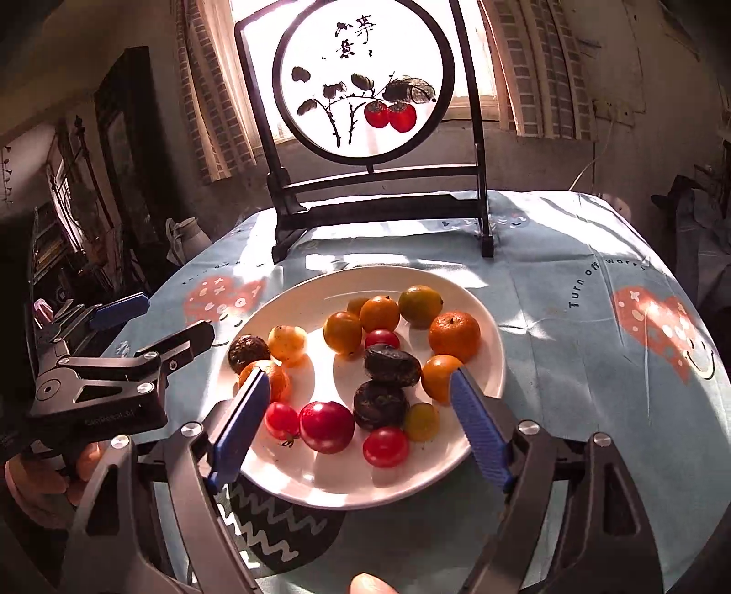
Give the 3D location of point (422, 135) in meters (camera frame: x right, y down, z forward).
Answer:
(0.082, -0.223, 0.333)

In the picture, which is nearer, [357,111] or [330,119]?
[357,111]

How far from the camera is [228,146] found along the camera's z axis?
980 mm

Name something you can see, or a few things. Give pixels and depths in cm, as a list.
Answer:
- largest [327,427]: 17.2 cm

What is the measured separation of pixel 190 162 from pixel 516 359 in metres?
1.633

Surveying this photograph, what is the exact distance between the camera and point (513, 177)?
2.744ft

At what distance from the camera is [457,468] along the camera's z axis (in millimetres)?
162

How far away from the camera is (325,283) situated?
33.1 centimetres

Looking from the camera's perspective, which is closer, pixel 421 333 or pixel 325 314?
pixel 421 333

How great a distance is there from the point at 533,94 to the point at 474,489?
2.865 ft

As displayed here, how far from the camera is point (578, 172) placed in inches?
27.96

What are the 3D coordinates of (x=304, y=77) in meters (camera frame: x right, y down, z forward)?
(-0.092, -0.355, 0.342)

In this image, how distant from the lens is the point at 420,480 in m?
0.134

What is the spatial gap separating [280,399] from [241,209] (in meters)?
1.299

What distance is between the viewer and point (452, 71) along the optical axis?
0.255 m

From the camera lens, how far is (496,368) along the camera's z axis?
18.9cm

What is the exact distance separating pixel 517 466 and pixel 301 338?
0.225 metres

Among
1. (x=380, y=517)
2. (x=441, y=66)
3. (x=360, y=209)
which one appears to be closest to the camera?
(x=380, y=517)
